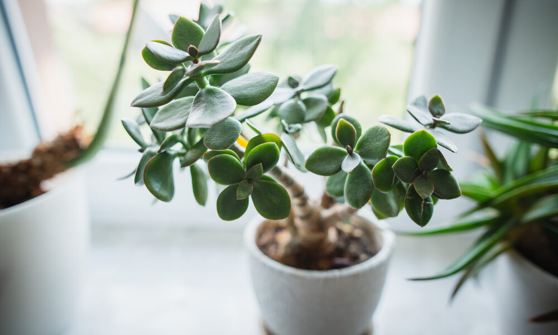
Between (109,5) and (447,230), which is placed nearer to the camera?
(447,230)

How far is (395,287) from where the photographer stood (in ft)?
2.15

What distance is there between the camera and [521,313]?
1.55 ft

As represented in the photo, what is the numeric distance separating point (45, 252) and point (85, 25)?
54 centimetres

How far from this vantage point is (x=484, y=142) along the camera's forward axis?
22.9 inches

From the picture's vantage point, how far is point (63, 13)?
76 centimetres

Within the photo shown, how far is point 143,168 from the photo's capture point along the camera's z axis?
0.32 m

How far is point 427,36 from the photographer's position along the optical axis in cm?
64

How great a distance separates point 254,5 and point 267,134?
0.52 meters

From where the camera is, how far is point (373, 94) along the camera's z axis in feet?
2.61

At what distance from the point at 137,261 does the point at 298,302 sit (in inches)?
17.3

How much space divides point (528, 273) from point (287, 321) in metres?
0.31

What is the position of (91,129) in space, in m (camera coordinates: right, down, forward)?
(-0.46, -0.09, 0.85)

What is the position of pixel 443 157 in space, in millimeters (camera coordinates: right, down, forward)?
(130, -8, 276)

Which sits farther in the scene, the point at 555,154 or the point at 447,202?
the point at 447,202

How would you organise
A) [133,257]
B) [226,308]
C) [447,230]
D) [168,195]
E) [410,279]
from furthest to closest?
[133,257] → [226,308] → [447,230] → [410,279] → [168,195]

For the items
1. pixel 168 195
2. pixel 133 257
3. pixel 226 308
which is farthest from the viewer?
pixel 133 257

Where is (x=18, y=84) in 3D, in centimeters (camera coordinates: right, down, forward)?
(-56, -18, 75)

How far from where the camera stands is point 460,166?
0.72 m

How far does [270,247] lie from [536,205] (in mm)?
381

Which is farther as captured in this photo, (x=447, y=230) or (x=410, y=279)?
(x=447, y=230)

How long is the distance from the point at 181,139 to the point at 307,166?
126 mm

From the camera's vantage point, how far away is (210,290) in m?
0.65
